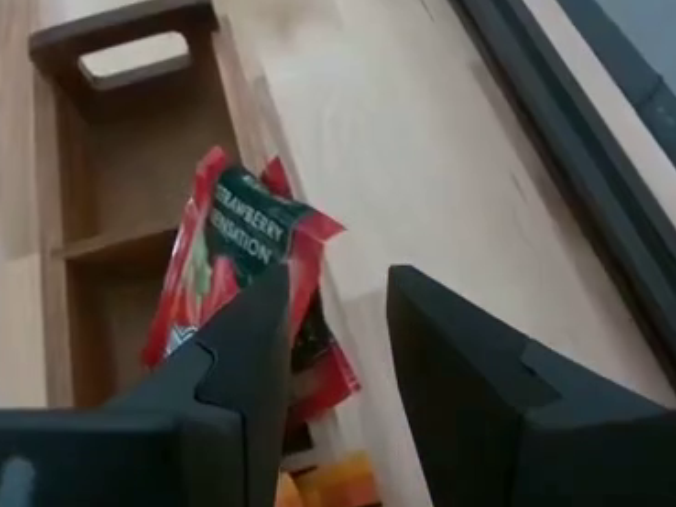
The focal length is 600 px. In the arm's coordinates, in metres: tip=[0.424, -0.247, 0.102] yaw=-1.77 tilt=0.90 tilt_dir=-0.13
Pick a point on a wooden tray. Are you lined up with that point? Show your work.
Wooden tray: at (143, 118)
Going straight down, the gripper lands at: (340, 346)
Offset right in the picture ≈ -0.079 m
Offset up in the picture ≈ 0.116 m
Picture right, in the arm's axes = (cos(yaw), sin(yaw)) = (cos(-1.77), sin(-1.77)) = (-0.198, -0.980)
Picture up, in the arm's axes = (-sin(yaw), cos(yaw)) = (0.980, -0.198)
Move = offset right × picture right + offset up × picture up = -0.079 × (-0.198, -0.980) + 0.116 × (0.980, -0.198) = (0.129, 0.054) m
Goal = tip + move = (0.424, -0.247) + (0.129, 0.054) = (0.553, -0.193) m
Length of the move = √(0.129² + 0.054²) = 0.140 m
Lined up (within 0.02 m)? 0.140 ≥ 0.02, so no
